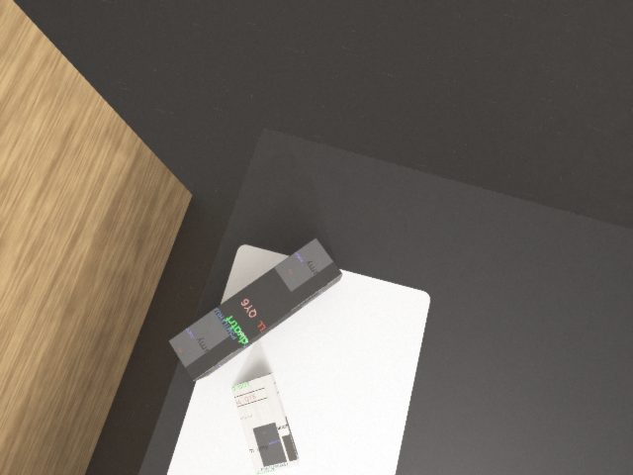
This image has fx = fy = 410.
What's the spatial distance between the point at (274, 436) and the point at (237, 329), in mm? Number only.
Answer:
167
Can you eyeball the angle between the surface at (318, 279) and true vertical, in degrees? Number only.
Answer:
90
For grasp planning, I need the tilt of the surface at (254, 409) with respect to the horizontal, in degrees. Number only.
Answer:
26
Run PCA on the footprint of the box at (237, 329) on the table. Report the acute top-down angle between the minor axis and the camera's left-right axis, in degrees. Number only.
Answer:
55
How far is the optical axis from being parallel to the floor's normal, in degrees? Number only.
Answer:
13
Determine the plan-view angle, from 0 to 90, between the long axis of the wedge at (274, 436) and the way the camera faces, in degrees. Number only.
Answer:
19
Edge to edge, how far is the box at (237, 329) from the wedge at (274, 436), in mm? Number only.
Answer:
34
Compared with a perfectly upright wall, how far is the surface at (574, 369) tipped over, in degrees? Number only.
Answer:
90
